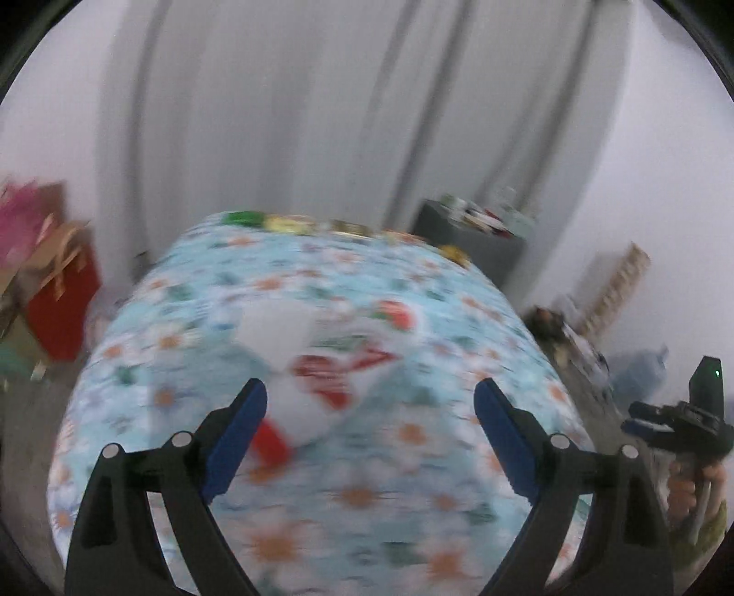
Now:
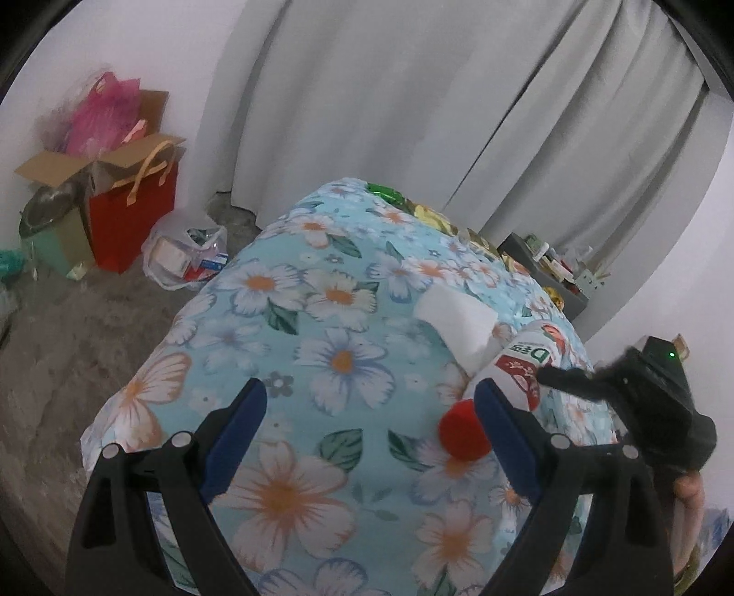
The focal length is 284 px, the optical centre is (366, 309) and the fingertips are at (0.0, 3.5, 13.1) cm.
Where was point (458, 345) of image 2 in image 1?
[271, 355]
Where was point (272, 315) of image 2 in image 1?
[119, 374]
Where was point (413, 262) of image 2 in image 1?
[248, 283]
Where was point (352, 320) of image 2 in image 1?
[175, 360]
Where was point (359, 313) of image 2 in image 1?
[183, 351]
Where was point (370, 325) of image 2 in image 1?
[192, 359]
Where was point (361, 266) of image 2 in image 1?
[191, 307]
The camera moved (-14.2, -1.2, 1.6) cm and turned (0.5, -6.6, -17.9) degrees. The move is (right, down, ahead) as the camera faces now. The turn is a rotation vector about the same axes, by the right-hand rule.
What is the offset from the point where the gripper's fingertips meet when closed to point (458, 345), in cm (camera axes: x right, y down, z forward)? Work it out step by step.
Same point in image 1: (271, 355)
Lens distortion: small
Without the rotation = (271, 355) rotated by (-0.5, 6.6, 17.9) degrees = (296, 330)
Shift in x = 296 - 458 = -162 px
Pixels from centre = 296 - 366 = -70 px
Depth = (focal length · move right - pixels from centre · move ahead) / shift = (284 · (-14.2) - (-70) · 1.6) / (-162) = (-4032.8 - (-112)) / (-162) = -3920.8 / (-162) = 24.2 cm
Right of the camera ≈ 8.2 cm
Down from the camera ≈ 3.2 cm
Offset = (right, down, depth) - fingertips = (8.2, 3.2, 24.2) - (0.0, 3.5, 13.1) = (8.2, -0.3, 11.1) cm
Would the fingertips close on that exact spot? no
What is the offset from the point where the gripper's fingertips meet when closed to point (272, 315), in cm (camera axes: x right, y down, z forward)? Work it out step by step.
Same point in image 1: (119, 374)
Lens distortion: too large to triangulate
Estimated depth ≈ 18.2 cm
Right of the camera ≈ -6.3 cm
Down from the camera ≈ 0.4 cm
Offset = (right, down, depth) - fingertips = (-6.3, 0.4, 18.2) - (0.0, 3.5, 13.1) = (-6.3, -3.1, 5.1) cm
Would the fingertips close on that exact spot? no
